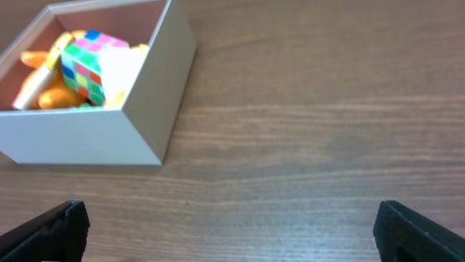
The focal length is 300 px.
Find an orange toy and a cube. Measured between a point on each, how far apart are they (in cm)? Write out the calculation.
Orange toy: at (58, 97), depth ≈ 33.6 cm
Cube: at (81, 70), depth ≈ 32.6 cm
Gap across the image ≈ 4.2 cm
Depth gap = 33.6 − 32.6 = 1.0 cm
Straight-line distance = √(gap across the image² + depth gap²) = √(4.2² + 1.0²) = 4.3 cm
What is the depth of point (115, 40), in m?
0.350
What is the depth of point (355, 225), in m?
0.232
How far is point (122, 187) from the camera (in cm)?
30.1
